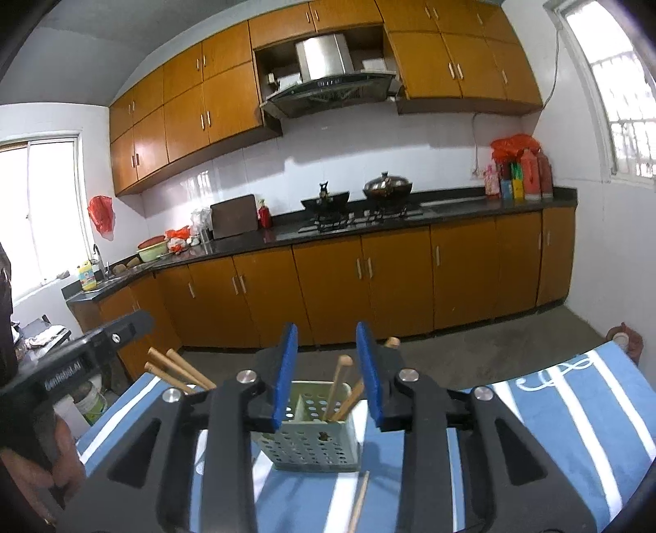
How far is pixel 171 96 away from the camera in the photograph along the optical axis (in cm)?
131.8

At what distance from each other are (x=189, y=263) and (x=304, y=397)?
4.933 ft

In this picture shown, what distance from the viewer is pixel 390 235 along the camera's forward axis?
1.28 metres

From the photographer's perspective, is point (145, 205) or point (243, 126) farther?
point (145, 205)

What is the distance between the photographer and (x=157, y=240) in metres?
1.86

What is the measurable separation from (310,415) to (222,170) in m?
2.03

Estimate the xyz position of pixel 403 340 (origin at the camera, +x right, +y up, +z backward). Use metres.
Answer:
(0.486, -0.464, -1.505)

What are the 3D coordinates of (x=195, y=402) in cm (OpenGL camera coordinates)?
(-4.5, -4.6, -6.9)

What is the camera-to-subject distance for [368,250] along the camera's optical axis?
4.334ft

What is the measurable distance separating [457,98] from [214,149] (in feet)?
5.59

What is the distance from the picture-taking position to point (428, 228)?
124.4 centimetres

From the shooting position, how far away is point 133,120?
139.9cm

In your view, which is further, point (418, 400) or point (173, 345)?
point (173, 345)

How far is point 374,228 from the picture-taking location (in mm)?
1279

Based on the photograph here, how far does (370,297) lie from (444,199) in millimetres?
955

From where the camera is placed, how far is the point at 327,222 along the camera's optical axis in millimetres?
1515
